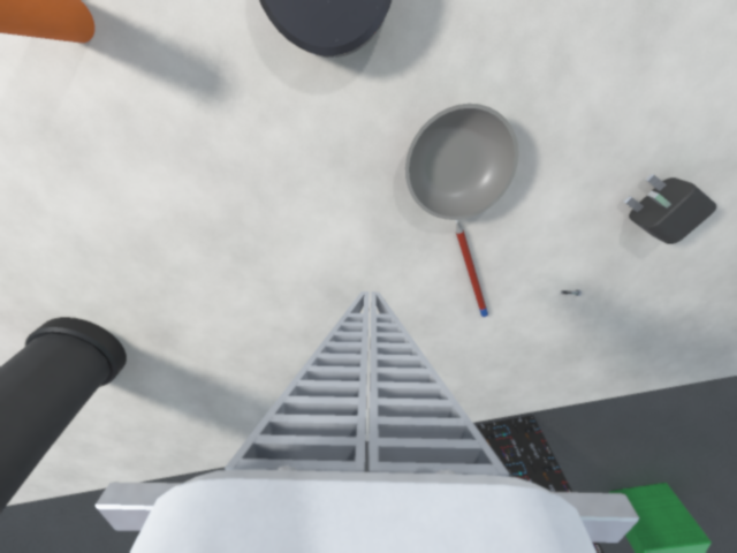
1. Check whether the distance from the camera to the plug seen at column 670, row 209 is below 20 cm.
No
2. how about the cylinder seen at column 47, row 20, is it farther than 37 cm from the camera
No
3. Measure the straight-line distance from the cylinder seen at column 47, row 20 to the surface at column 531, row 278. (Unit: cm)
40.9 cm
4. Depth ordering question: the bowl seen at column 462, row 161 in front of the bolt seen at column 571, row 292 relative to the camera?
Yes
5. Determine whether the pen seen at column 471, row 270 is located at a distance greater than 20 cm from the camera.
Yes
